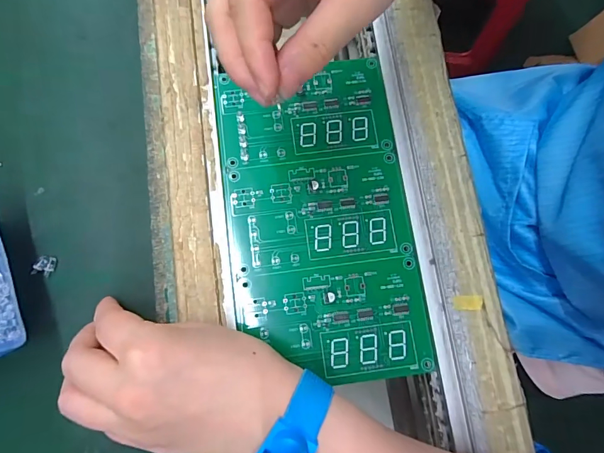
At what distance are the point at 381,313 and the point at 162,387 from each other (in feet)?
0.473

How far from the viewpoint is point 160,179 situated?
26.8cm

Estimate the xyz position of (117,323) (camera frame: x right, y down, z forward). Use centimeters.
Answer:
(-9.4, 5.0, 20.2)

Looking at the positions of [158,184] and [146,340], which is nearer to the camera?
[146,340]

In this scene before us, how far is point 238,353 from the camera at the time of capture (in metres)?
0.207

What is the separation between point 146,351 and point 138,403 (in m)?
0.023

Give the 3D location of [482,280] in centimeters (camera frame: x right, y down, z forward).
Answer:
(11.9, 3.6, 26.0)

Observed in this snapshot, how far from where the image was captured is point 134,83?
29.0 centimetres

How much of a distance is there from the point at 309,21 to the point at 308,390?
0.185 meters

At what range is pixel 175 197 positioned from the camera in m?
0.267

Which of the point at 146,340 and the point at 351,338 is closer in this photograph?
the point at 146,340

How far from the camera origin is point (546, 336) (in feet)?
1.226

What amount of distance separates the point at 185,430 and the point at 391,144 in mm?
223

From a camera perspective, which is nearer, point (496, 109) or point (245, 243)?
point (245, 243)

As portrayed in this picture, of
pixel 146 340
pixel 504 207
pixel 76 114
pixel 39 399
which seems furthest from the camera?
pixel 504 207

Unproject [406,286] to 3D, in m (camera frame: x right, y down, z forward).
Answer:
(0.071, 0.041, 0.269)

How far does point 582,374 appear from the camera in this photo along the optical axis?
16.39 inches

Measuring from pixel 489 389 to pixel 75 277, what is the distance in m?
0.274

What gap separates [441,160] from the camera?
27.6cm

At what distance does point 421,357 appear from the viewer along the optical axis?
0.260m

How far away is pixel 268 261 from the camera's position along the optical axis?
27.0 cm

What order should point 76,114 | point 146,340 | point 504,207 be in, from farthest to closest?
point 504,207 → point 76,114 → point 146,340

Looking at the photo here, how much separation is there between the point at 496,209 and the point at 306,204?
21.9 cm
